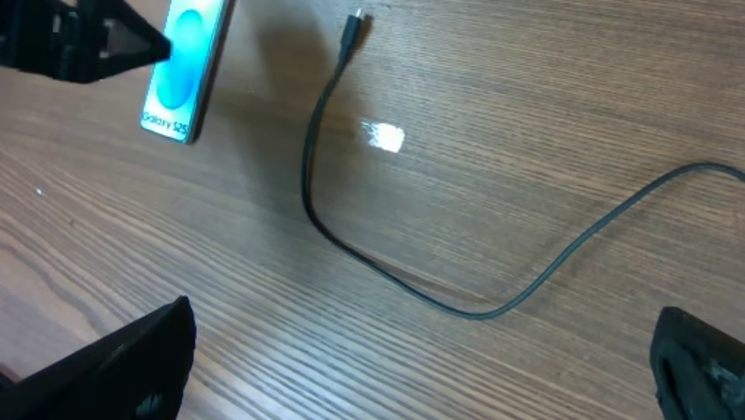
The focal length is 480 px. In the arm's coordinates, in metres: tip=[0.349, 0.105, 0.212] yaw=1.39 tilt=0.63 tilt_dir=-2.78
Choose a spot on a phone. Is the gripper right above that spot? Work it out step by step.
Phone: at (186, 59)
Going straight down, the gripper lands at: (548, 245)
Error right in the image ≈ -0.316 m
Error up in the image ≈ 0.153 m
Image right, in the arm's axes = (cos(yaw), sin(yaw)) = (cos(1.39), sin(1.39)) = (0.180, 0.984)
Image up, in the arm's axes = (-sin(yaw), cos(yaw)) = (-0.984, 0.180)
Move = error right * image right + error up * image up = -0.316 * (0.180, 0.984) + 0.153 * (-0.984, 0.180) = (-0.207, -0.283) m
Goal = tip + move = (0.349, 0.105) + (-0.207, -0.283) = (0.142, -0.178) m
Length of the move = sqrt((-0.207)^2 + (-0.283)^2) = 0.351 m
Lined up (within 0.02 m)? 0.351 >= 0.02, so no
